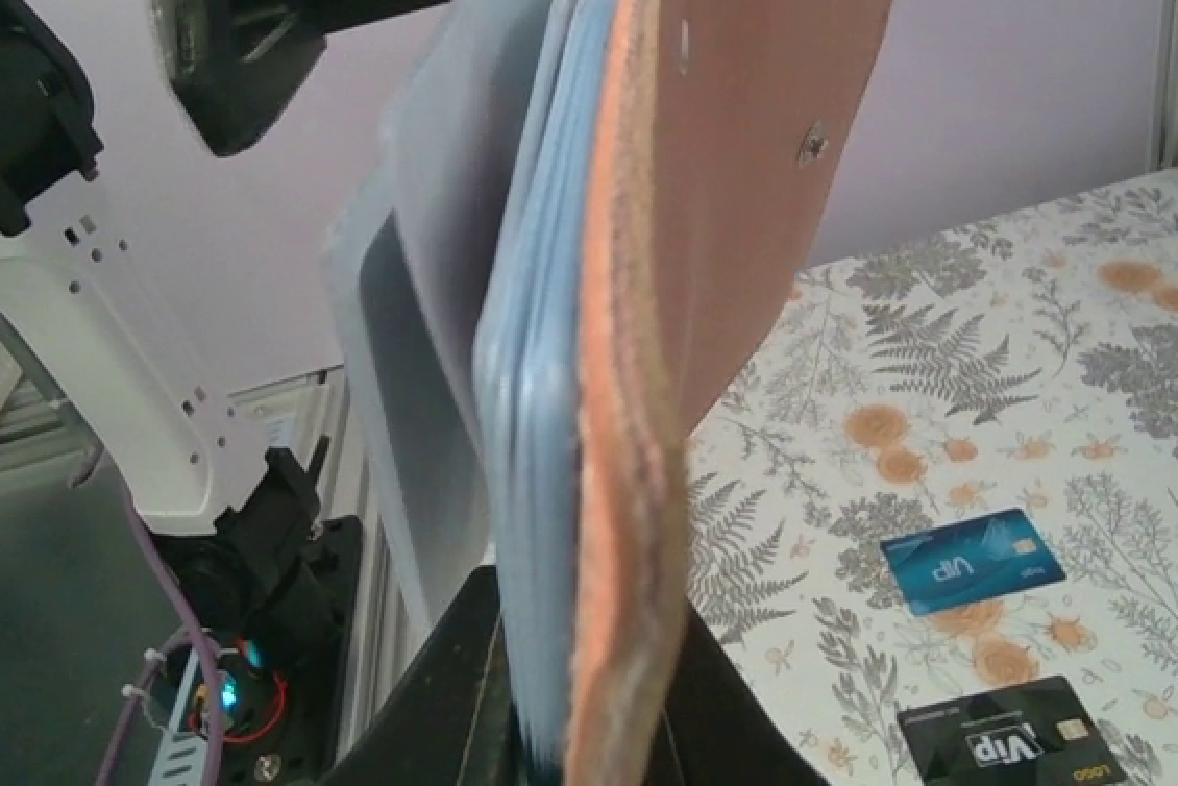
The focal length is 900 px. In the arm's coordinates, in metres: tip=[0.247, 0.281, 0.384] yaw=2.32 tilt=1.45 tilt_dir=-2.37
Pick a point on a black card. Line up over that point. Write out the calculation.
Black card: at (1012, 734)
Going straight down, the gripper lands: below the picture
Gap right in the picture ≈ 0.122 m
Gap up in the picture ≈ 0.188 m
Picture right, in the arm's axes = (cos(yaw), sin(yaw)) = (cos(2.32), sin(2.32)) = (-0.681, 0.732)
Picture up, in the arm's axes = (-sin(yaw), cos(yaw)) = (-0.732, -0.681)
Move = gap right · picture right + gap up · picture up = 0.122 · (-0.681, 0.732) + 0.188 · (-0.732, -0.681) = (-0.221, -0.039) m
New position = tip + move = (0.247, 0.281) + (-0.221, -0.039) = (0.026, 0.242) m
Distance to move = √((-0.221)² + (-0.039)²) = 0.224 m
Lined up to begin with (within 0.02 m)? 0.224 ≥ 0.02, so no
